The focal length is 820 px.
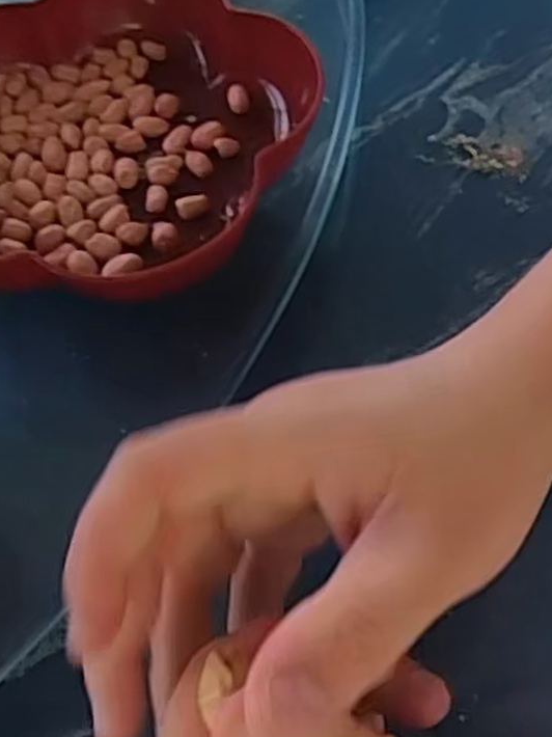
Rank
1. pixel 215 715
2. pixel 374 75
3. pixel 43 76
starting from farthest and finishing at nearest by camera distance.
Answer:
pixel 374 75, pixel 43 76, pixel 215 715

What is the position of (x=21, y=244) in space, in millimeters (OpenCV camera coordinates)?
(-102, -50, 332)

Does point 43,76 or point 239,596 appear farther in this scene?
point 43,76

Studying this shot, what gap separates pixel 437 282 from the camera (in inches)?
14.31

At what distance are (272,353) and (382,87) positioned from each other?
0.563 ft

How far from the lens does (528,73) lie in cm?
42.9

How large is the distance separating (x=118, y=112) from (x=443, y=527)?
24.7 cm

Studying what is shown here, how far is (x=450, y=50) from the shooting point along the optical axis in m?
0.440

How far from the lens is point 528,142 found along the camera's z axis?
1.317ft

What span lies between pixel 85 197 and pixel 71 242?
0.023 meters

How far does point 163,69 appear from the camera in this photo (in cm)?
39.1

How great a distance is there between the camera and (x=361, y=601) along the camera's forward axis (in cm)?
18.5

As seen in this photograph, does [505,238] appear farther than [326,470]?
Yes

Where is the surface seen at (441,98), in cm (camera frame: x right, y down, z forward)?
(8.7, -14.3, 42.3)

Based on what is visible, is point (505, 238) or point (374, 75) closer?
point (505, 238)

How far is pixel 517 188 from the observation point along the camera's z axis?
386 millimetres

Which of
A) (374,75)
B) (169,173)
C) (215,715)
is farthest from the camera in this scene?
(374,75)

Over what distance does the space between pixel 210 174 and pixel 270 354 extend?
0.081 meters

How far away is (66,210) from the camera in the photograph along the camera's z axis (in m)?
0.337

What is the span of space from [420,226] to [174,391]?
0.451ft

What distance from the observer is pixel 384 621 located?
0.186 metres

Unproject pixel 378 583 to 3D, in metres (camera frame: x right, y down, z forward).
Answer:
(0.023, 0.048, 0.188)

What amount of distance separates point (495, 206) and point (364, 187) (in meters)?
0.063
